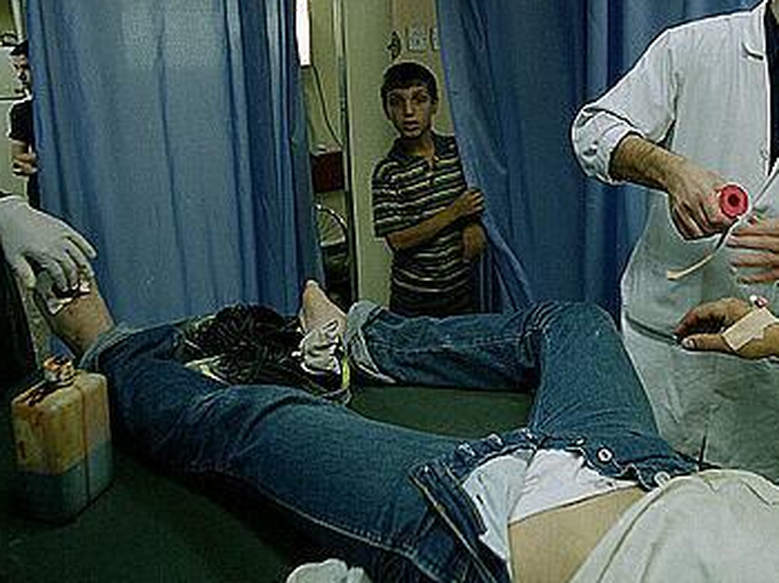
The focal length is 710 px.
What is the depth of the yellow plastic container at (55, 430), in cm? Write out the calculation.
Opposite edges: (54, 356), (71, 520)
Physical span ≈ 24.1 cm
Span in pixels = √((71 - 54)² + (520 - 356)²) = 165 px
Distance from the camera = focal length · physical span / span in pixels = 710 · 24.1 / 165 = 103.7 cm
